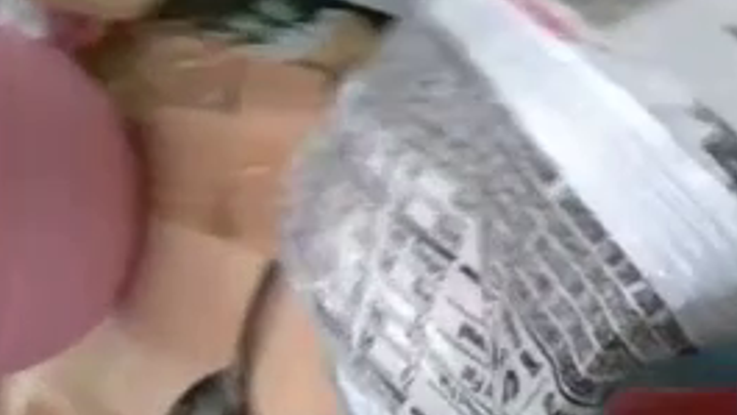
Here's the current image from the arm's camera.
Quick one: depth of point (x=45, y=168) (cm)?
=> Roughly 32.8 cm from the viewpoint.
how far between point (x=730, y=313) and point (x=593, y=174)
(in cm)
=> Roughly 2.1 cm in a straight line.
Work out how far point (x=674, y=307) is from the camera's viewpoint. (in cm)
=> Its depth is about 8.7 cm.
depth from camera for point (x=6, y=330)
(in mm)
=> I'd say 329 mm.
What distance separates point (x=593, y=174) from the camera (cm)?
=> Approximately 9.9 cm.
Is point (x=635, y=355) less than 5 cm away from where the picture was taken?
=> nope
